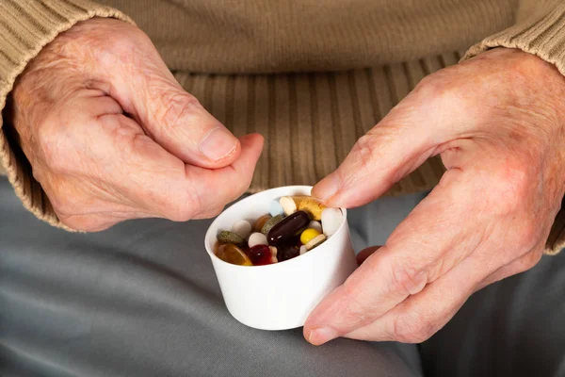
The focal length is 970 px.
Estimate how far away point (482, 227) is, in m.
0.411
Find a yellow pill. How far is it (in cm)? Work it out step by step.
Location: (233, 254)
Opposite edges: (217, 248), (252, 264)
Size in the image = sqrt((252 - 217)^2 + (264 - 248)^2) = 38 px
True size ≈ 1.7 cm
Distance = focal length * true size / size in the image = 970 * 1.7 / 38 = 43.4 cm
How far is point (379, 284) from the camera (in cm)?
40.8
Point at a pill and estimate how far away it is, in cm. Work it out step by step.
Location: (288, 227)
Opposite edges: (267, 240), (309, 216)
Size in the image = sqrt((309 - 267)^2 + (240 - 216)^2) = 48 px
True size ≈ 2.1 cm
Distance = focal length * true size / size in the image = 970 * 2.1 / 48 = 42.4 cm
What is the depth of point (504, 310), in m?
0.475
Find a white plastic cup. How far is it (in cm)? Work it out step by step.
Location: (282, 278)
Opposite edges: (215, 267), (350, 272)
Size in the image = sqrt((350 - 215)^2 + (272 - 267)^2) = 135 px
True size ≈ 5.8 cm
Distance = focal length * true size / size in the image = 970 * 5.8 / 135 = 41.7 cm
